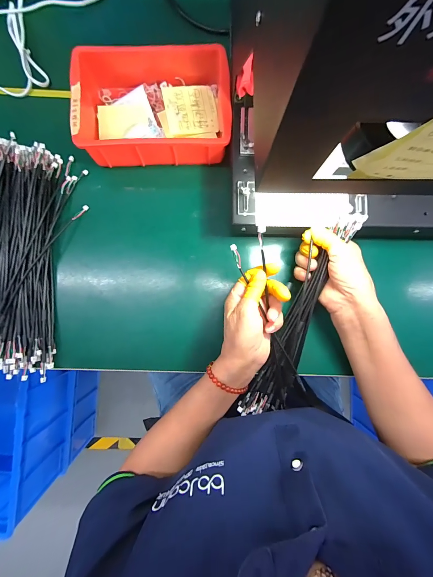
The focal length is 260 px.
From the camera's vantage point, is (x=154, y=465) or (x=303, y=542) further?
(x=154, y=465)

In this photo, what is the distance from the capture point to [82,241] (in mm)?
377

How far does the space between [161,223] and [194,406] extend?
0.834 ft

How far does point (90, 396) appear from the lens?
1038mm

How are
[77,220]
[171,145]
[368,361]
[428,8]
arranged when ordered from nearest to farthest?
[428,8] < [368,361] < [171,145] < [77,220]

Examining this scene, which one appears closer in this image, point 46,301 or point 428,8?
point 428,8

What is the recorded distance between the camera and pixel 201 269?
0.366 metres

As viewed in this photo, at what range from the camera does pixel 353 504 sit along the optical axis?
21.0cm

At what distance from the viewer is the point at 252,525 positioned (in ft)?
0.671

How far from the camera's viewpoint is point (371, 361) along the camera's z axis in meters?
0.305

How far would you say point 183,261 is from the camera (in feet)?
1.216

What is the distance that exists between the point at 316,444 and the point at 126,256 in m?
0.332

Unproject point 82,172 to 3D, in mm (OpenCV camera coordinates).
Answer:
(-196, -169, 377)

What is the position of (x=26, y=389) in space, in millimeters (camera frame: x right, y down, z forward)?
(-475, 253, 644)

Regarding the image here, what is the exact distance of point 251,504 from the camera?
0.710ft

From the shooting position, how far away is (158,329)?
0.366 metres

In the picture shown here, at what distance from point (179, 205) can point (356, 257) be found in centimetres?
24.5

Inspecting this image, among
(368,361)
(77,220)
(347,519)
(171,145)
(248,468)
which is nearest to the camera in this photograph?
(347,519)

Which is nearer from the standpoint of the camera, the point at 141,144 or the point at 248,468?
the point at 248,468

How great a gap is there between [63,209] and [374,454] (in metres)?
0.483

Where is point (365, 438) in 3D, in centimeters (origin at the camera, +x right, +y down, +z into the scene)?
(15.9, 16.0, 27.5)

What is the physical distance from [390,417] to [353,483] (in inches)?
4.89

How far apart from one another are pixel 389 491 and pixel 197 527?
163 millimetres
